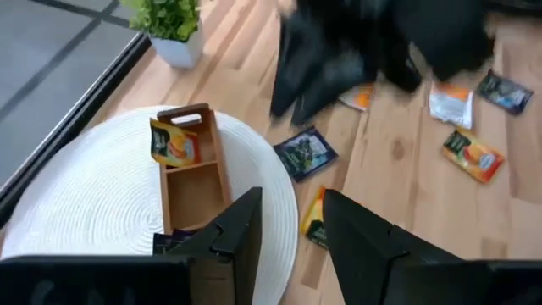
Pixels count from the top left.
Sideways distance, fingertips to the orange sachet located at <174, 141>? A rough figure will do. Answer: Left by 146 millimetres
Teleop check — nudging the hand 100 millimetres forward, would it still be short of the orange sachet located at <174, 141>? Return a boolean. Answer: True
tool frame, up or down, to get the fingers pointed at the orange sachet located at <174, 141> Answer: Down
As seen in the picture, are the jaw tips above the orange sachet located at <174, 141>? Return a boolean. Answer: False
